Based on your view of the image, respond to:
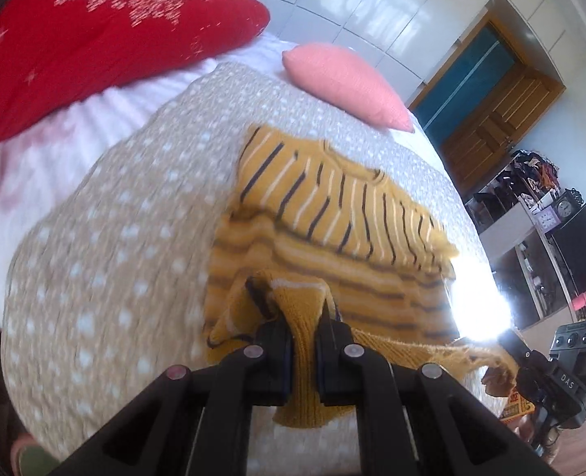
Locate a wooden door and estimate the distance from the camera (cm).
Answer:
(494, 109), 198.3 cm

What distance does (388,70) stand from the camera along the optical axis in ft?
5.507

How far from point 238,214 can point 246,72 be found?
429 millimetres

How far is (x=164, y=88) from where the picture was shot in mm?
344

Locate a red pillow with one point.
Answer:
(81,44)

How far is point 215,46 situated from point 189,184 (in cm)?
42.9

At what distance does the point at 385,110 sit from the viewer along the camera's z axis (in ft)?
1.885

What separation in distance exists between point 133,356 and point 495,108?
352.9cm

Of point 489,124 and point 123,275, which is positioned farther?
point 489,124

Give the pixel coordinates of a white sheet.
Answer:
(40, 175)

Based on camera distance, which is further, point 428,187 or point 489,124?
point 489,124

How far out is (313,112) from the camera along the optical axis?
0.507 meters

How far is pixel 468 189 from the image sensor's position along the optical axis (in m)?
2.195

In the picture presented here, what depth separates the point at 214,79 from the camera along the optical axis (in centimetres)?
41.8

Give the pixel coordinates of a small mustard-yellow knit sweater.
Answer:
(326, 215)

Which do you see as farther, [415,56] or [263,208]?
[415,56]

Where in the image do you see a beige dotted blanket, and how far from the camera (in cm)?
(122, 228), 19.2 cm

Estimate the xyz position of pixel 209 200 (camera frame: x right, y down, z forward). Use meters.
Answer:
(-0.091, -0.041, 0.262)

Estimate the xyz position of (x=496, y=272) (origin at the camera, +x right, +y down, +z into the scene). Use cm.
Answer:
(154.5, 26.7, 143.6)

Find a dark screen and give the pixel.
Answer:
(584,269)

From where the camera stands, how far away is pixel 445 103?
2435 mm

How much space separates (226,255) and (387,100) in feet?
1.955

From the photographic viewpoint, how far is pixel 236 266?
222 mm
